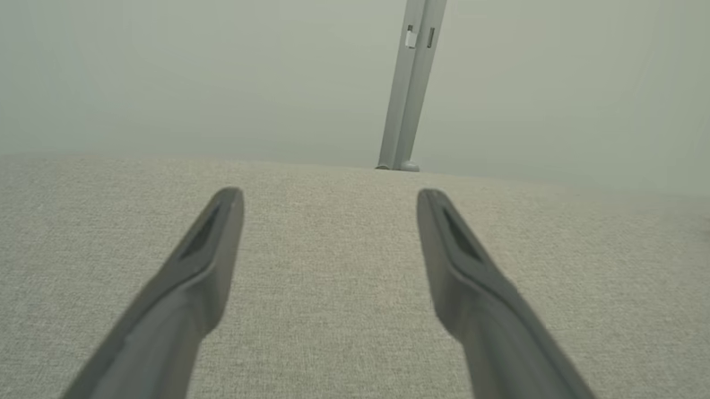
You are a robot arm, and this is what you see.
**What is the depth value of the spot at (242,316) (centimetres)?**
28.6

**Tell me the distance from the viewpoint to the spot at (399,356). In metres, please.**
0.279

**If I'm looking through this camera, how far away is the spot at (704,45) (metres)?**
0.874

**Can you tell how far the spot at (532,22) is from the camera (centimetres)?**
80.4

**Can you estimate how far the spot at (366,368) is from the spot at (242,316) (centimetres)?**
8.5

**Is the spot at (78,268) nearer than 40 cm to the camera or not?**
yes

